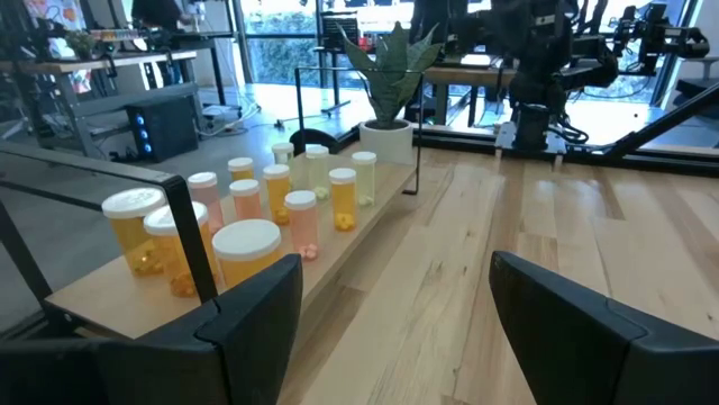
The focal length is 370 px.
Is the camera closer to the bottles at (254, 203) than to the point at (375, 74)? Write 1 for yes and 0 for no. 1
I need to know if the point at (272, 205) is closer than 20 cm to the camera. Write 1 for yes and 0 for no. 0
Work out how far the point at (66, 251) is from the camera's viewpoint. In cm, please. 184.9 cm
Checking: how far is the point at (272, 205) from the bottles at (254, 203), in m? 0.034 m
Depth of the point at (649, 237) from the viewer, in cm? 44.3 cm
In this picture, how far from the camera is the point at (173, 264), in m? 0.279 m
